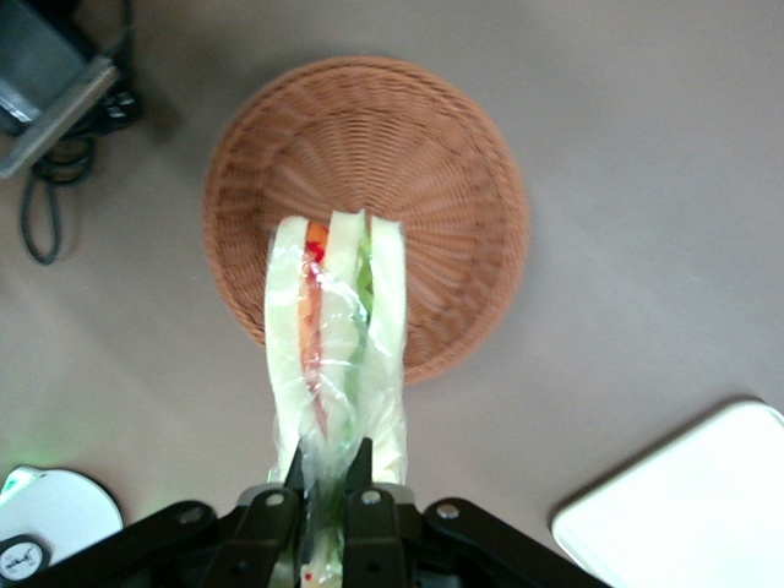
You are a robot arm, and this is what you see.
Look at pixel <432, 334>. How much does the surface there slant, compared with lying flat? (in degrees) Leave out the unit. 51
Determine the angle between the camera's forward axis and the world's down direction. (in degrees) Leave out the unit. 18
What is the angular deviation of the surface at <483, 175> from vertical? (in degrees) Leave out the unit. 32
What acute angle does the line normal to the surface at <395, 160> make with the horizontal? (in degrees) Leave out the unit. 88
